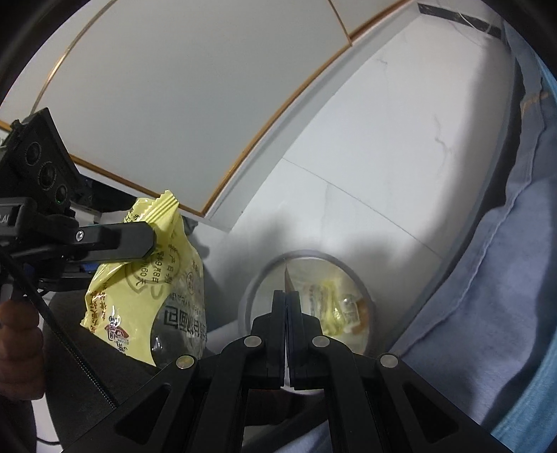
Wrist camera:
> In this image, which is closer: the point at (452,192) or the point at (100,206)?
point at (452,192)
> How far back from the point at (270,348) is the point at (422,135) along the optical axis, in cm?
40
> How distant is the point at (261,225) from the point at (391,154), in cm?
43
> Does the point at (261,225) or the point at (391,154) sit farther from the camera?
point at (261,225)
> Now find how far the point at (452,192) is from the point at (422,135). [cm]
18
